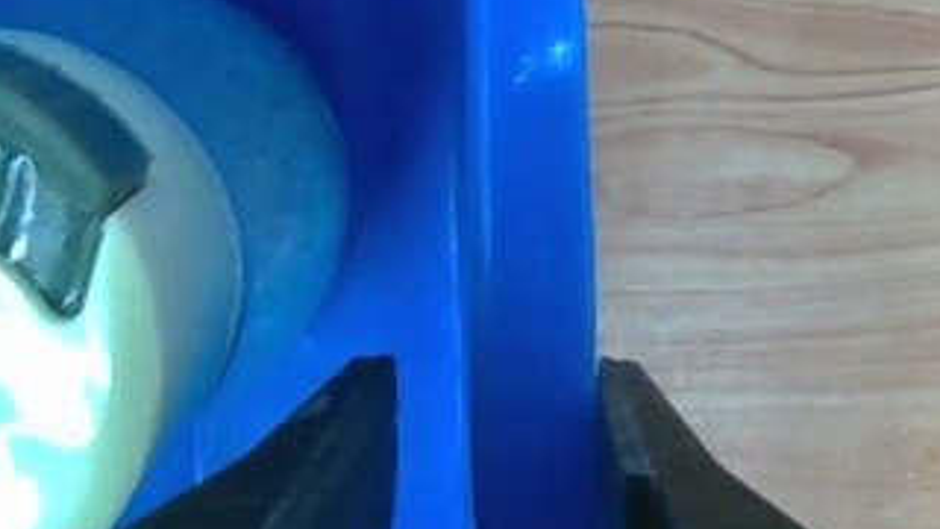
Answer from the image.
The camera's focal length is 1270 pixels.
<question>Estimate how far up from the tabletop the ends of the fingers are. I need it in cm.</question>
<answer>6.2 cm.</answer>
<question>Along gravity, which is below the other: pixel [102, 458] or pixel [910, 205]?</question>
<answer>Pixel [910, 205].</answer>
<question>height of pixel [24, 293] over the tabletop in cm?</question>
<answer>11.4 cm.</answer>
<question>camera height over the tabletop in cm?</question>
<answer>20.6 cm.</answer>
